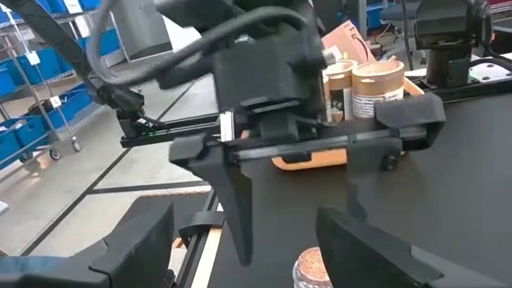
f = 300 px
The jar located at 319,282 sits 123 mm from the gripper's fingertips.
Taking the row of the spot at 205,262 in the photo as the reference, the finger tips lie above it.
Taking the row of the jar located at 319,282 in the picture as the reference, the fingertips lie above it.
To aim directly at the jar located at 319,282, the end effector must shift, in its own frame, down.
